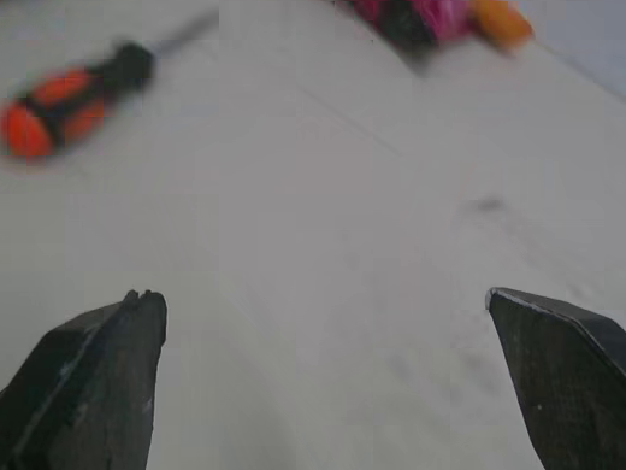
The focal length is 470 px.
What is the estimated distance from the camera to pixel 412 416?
171 millimetres

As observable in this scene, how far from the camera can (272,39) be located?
1.086 ft

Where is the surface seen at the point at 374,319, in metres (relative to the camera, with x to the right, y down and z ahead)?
(0.025, 0.036, 0.197)

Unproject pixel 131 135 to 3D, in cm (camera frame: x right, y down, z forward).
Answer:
(-8.3, -4.5, 21.3)

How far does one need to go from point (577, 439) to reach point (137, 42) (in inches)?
10.77

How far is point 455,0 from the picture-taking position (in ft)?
1.45

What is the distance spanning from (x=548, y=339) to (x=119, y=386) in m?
0.07

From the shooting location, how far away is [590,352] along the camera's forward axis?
6.8 cm

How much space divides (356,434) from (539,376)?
3.60 inches

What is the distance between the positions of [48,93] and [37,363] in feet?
0.56

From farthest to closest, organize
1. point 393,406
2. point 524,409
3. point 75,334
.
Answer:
point 393,406 → point 524,409 → point 75,334

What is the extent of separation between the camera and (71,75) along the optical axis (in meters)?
0.21

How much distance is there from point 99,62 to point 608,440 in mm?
245

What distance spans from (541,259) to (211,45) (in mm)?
234

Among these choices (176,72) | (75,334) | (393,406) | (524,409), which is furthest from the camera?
(176,72)

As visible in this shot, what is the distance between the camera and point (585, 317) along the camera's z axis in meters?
0.07

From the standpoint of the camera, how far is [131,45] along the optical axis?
24.5 cm

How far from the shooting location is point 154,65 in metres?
0.25

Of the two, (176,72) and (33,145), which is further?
(176,72)

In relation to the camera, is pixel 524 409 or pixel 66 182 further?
pixel 66 182

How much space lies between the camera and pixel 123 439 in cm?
7.1

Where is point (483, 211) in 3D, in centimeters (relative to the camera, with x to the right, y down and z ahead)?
(10.0, -1.4, 28.2)

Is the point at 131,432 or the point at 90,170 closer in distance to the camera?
the point at 131,432
